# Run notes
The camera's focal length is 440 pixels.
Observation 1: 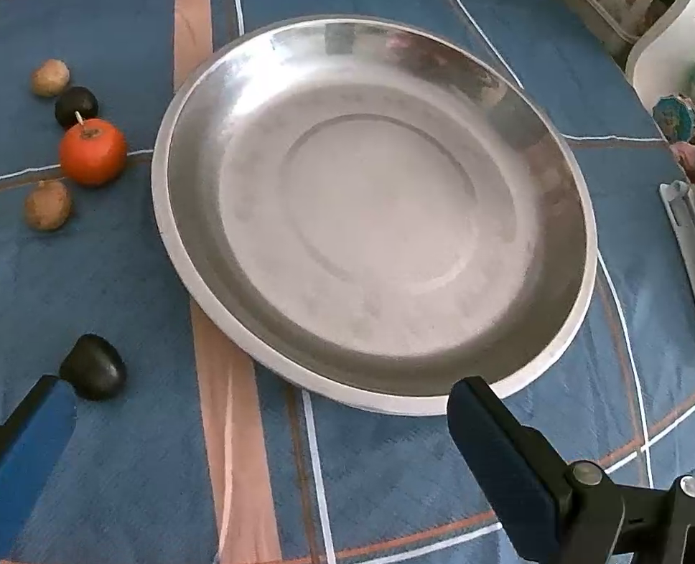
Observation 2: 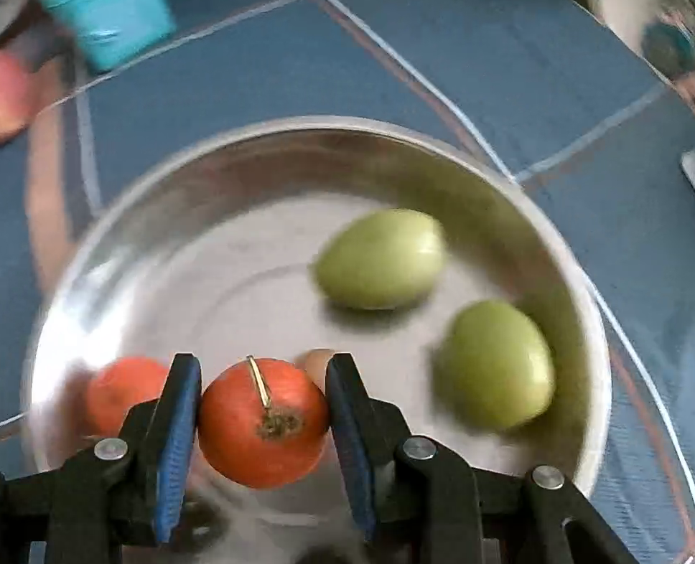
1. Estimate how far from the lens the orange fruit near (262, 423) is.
9.9 centimetres
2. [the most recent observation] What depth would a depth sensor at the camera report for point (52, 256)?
19.9 centimetres
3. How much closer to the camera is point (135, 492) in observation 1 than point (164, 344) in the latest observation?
3.3 centimetres
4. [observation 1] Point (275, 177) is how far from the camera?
21.9 centimetres
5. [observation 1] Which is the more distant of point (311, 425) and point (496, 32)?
point (496, 32)
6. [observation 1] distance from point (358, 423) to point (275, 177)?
12.8 centimetres
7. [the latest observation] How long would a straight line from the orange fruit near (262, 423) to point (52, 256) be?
17.7 centimetres
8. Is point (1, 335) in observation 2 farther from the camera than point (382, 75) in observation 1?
no
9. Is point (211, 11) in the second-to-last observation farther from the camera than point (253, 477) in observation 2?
yes
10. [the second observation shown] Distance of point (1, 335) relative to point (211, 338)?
12.7 centimetres
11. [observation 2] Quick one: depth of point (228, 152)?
18.8 centimetres
